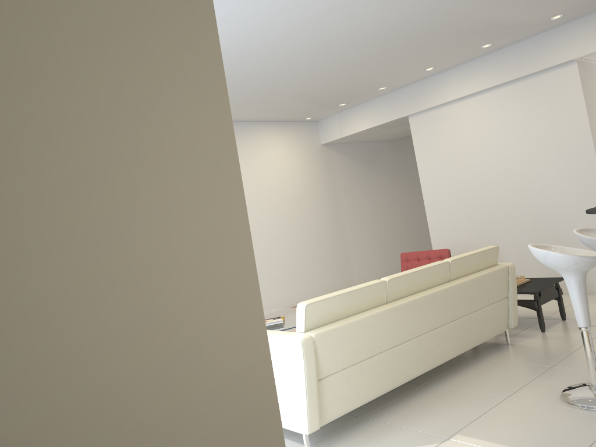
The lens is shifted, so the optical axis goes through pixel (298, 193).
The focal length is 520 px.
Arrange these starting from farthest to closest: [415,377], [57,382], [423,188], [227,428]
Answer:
[423,188] → [415,377] → [227,428] → [57,382]

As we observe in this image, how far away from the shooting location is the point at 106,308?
2.94ft

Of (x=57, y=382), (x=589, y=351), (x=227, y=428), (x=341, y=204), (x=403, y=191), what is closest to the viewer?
(x=57, y=382)

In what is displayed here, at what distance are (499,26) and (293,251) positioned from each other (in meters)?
4.63

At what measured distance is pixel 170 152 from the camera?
1018mm

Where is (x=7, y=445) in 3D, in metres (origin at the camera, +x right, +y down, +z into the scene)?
(-0.44, 0.38, 0.78)

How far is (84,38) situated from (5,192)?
0.32 meters

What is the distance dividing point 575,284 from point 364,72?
161 inches

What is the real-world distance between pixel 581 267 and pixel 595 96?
12.8 feet

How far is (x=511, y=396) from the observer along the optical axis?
11.6 ft

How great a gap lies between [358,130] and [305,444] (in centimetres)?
614

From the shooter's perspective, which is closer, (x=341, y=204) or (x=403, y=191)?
(x=341, y=204)

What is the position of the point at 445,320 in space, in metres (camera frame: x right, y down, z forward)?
(1.15, 0.99, 4.02)

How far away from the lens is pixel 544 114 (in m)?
6.36

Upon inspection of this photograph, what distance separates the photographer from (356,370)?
11.1 ft

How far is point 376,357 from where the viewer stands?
3502 millimetres

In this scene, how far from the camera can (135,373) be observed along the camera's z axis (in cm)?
91

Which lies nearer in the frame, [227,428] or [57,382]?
[57,382]

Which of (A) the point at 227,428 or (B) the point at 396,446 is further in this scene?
(B) the point at 396,446

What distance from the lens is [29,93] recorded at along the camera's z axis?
0.87 meters

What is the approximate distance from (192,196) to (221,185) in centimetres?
7

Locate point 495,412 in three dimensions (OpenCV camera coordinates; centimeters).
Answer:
(127, 142, 332)

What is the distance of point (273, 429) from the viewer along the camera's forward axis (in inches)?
42.1
